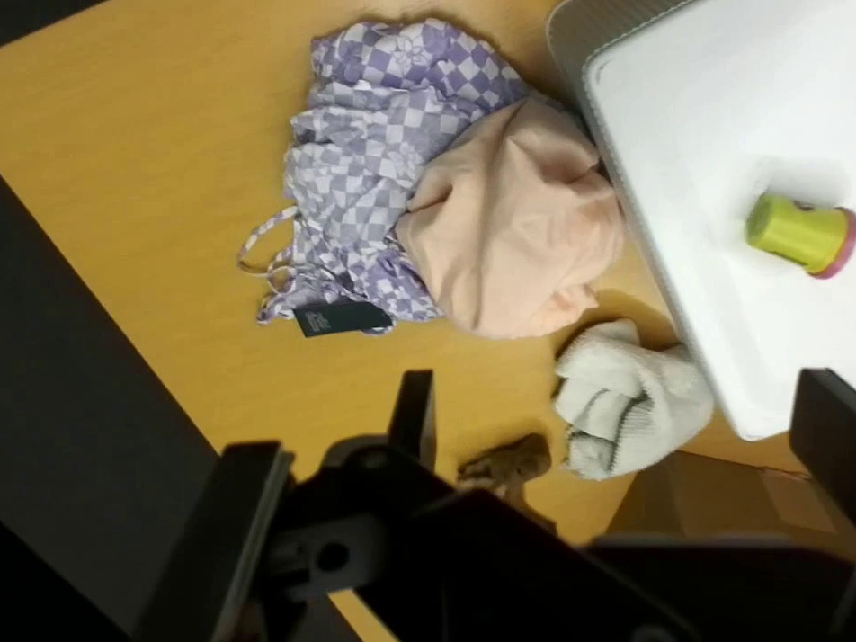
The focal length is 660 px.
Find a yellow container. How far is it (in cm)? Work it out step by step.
Pixel: (794, 233)
Edge pixels: (754, 205), (851, 253)
Apparent size = sqrt((851 - 754)^2 + (253 - 205)^2) = 108 px
Real size: about 6.9 cm
Distance = focal length * real size / apparent size = 660 * 6.9 / 108 = 42.2 cm
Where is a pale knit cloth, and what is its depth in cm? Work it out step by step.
Pixel: (631, 396)
Edge pixels: (616, 320), (647, 466)
Apparent size = sqrt((647 - 616)^2 + (466 - 320)^2) = 149 px
Real size: about 15.8 cm
Distance = focal length * real size / apparent size = 660 * 15.8 / 149 = 70.0 cm
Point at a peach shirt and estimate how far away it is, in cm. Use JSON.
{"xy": [513, 221], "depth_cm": 47.7}
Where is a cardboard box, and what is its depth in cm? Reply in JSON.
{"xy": [699, 490], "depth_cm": 75.2}
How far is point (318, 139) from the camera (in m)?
0.526
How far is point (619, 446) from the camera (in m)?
0.698
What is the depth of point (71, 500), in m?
1.883
